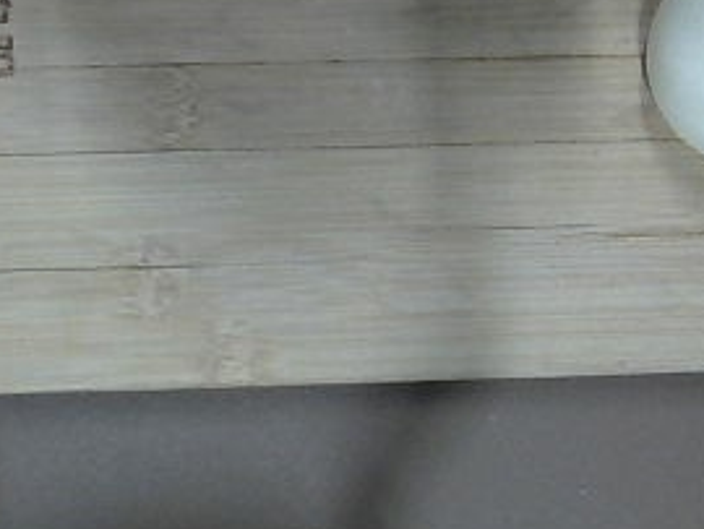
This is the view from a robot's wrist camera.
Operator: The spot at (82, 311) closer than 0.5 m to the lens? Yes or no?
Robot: Yes.
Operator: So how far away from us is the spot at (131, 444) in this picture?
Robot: ~0.339 m.
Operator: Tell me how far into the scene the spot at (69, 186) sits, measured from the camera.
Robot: ~0.311 m.
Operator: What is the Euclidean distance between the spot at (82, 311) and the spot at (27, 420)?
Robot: ~0.041 m.
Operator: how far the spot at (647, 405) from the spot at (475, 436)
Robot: ~0.050 m.
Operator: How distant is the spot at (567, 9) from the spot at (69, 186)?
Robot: ~0.138 m.
